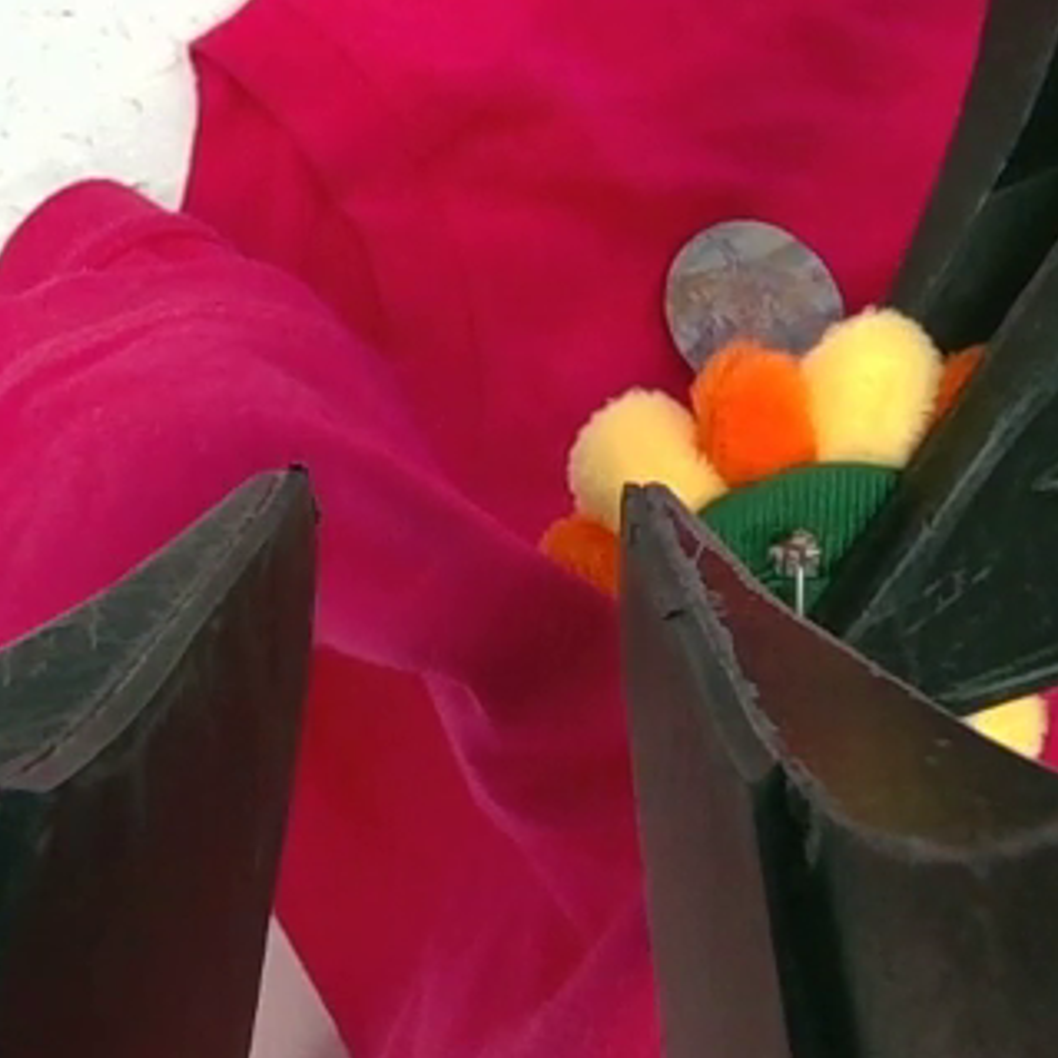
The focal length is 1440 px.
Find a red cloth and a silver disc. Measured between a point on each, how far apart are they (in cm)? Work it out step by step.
Red cloth: pixel (611, 31), depth ≈ 32.9 cm
Silver disc: pixel (751, 280), depth ≈ 32.9 cm
Gap across the image ≈ 6.5 cm
Depth gap = 32.9 - 32.9 = 0.0 cm
Total distance = √(gap across the image² + depth gap²) = √(6.5² + 0.0²) = 6.5 cm
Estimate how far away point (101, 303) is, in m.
0.222
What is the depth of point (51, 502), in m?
0.199
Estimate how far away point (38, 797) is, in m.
0.068
